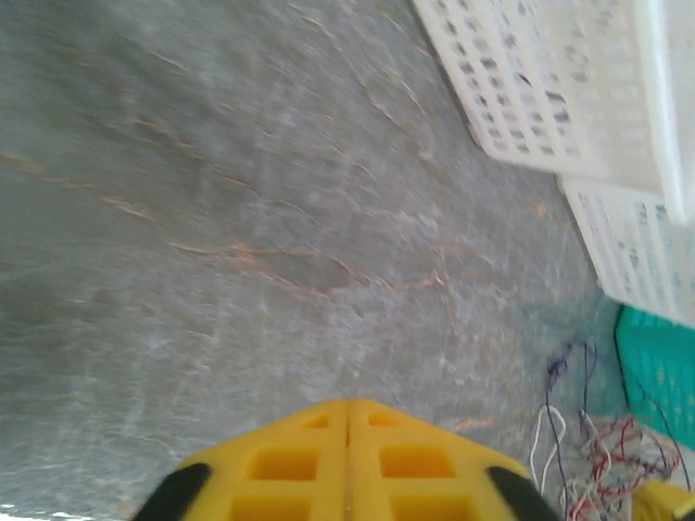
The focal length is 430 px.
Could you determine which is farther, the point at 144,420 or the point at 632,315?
the point at 632,315

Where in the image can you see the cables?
(581, 434)

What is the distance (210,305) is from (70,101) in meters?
0.074

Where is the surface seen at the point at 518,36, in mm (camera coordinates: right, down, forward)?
(74, -95, 178)

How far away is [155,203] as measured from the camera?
0.440 feet

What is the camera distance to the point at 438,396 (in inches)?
9.97

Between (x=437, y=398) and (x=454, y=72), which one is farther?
(x=437, y=398)

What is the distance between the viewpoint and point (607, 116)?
0.580ft

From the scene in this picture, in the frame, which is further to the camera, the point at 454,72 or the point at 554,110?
the point at 454,72

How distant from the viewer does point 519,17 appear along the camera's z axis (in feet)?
0.561

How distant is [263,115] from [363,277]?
3.35 inches

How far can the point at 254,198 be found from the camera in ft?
0.522

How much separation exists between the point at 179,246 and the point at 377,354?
11.3cm

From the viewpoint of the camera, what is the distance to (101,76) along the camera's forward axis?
12.1 cm

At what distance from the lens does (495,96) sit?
214 millimetres

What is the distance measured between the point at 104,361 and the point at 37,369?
0.017 meters

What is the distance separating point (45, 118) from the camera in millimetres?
113

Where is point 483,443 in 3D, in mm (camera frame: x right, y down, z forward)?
(100, 128, 299)
